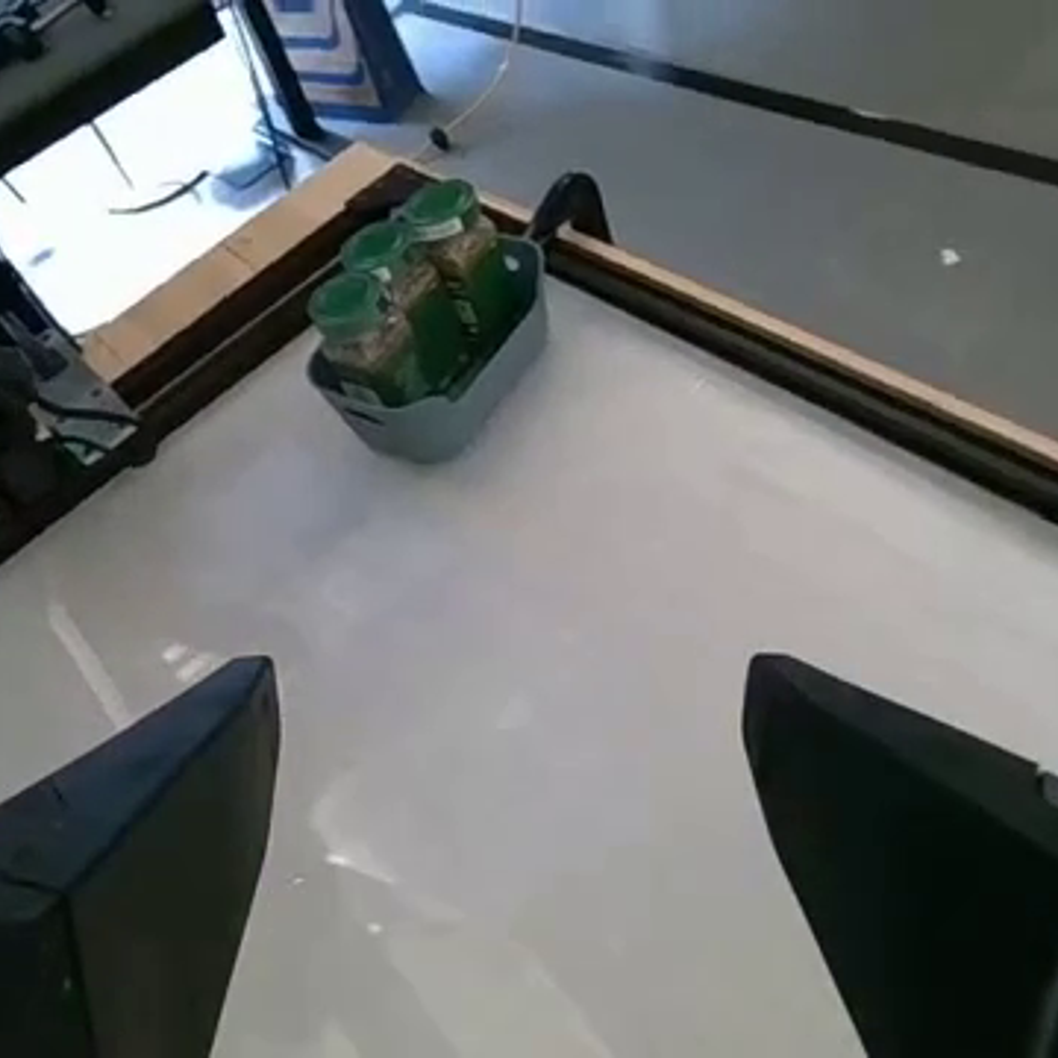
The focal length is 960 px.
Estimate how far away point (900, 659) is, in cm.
42.8
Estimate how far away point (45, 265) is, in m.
2.770
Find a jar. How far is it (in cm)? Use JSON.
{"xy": [371, 354], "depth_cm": 54.9}
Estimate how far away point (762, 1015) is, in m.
0.361
